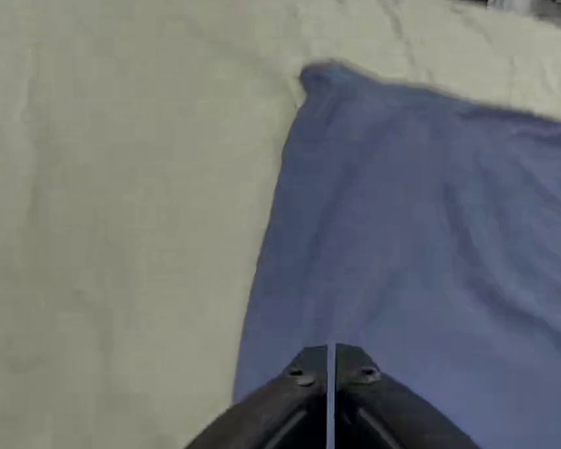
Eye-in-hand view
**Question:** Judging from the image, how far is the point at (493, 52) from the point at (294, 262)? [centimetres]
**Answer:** 57.3 cm

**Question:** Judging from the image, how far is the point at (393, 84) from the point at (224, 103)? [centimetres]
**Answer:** 20.7 cm

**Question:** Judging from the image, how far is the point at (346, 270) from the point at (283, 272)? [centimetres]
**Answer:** 4.3 cm

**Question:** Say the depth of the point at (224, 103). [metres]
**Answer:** 0.357 m

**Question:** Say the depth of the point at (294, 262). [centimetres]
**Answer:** 25.1 cm

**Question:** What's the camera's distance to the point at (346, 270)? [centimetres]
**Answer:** 24.9 cm

